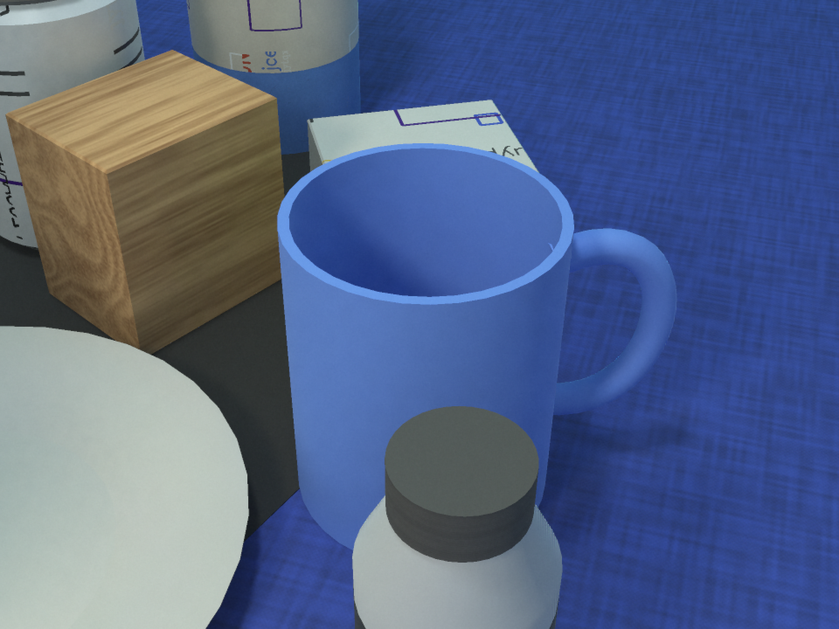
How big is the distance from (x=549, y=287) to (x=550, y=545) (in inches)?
2.76

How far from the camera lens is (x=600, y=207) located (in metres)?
0.465

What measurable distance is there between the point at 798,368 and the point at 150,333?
0.741 ft

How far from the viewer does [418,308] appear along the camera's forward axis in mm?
255

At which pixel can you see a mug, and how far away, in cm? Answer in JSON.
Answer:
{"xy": [438, 342], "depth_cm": 26.1}

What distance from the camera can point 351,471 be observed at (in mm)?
295

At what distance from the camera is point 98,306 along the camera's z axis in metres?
0.386

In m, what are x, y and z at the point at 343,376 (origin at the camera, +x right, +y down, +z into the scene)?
(-0.019, 0.016, 0.276)

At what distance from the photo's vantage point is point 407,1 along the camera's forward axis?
642mm

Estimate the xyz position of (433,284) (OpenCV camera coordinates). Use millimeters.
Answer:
(4, -9, 342)

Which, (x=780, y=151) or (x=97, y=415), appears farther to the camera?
(x=780, y=151)

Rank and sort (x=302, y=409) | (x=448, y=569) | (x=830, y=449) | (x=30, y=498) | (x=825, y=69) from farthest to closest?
(x=825, y=69), (x=830, y=449), (x=30, y=498), (x=302, y=409), (x=448, y=569)

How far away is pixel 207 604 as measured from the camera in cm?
28.2

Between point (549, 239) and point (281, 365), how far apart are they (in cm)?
12.2

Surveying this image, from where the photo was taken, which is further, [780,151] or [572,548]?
[780,151]

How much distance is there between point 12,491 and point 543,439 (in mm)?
159

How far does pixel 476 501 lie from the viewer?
0.204 m

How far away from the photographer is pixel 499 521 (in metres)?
0.205
